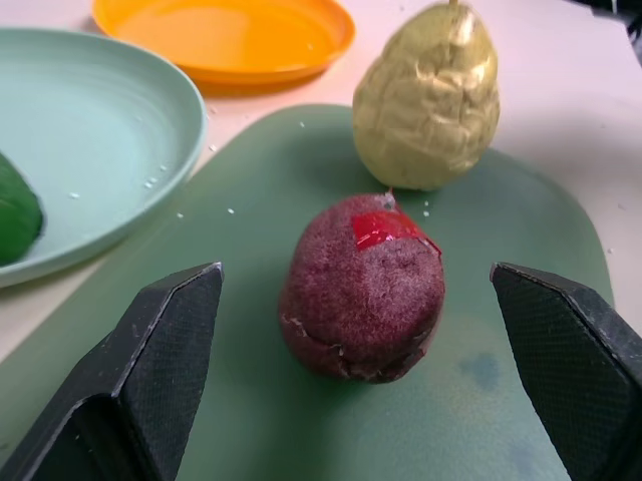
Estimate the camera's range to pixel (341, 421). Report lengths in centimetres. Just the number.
13.0
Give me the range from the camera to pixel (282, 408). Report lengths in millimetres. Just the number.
131
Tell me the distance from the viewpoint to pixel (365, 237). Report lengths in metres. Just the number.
0.114
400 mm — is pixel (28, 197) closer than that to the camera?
Yes.
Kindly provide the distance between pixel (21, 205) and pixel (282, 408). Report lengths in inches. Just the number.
4.8
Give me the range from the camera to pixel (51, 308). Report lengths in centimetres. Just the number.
14.6
